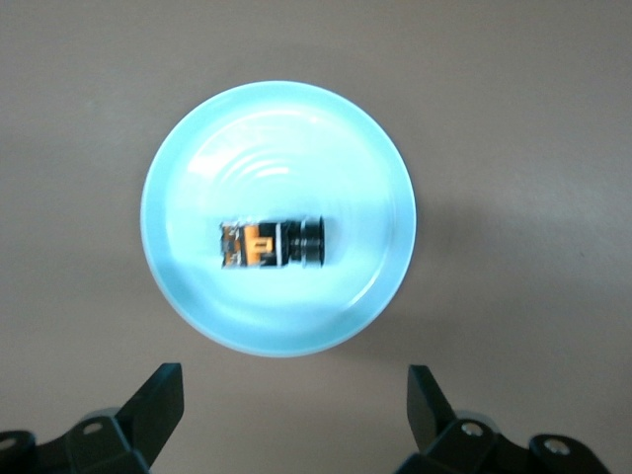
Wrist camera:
[request] I want to know how far the plate at (x=277, y=137) is from the camera.
[reply] Approx. 26.1 centimeters.
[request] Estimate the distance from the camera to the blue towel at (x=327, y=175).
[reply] No blue towel visible.
